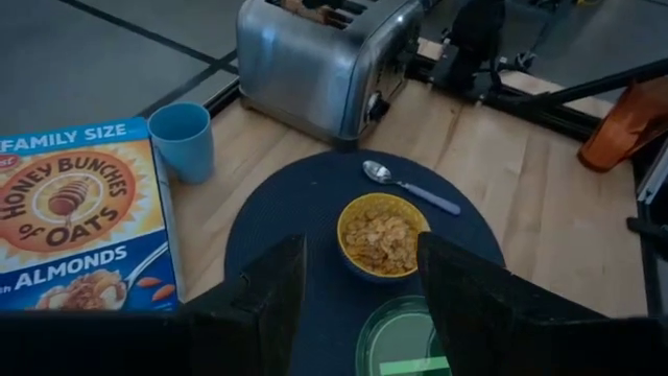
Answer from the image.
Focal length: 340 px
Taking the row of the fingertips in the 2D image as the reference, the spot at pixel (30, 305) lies below it.
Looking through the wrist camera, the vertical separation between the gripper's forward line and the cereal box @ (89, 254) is 138 mm down.
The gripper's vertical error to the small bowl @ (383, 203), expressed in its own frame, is 119 mm down.
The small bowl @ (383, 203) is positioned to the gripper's right.
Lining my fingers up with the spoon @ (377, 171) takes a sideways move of 54 mm to the right.
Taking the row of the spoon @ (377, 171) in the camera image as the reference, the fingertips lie below it.
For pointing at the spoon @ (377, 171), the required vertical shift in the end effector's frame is down.
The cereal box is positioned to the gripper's left.
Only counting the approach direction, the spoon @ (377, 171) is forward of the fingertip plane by 428 mm.
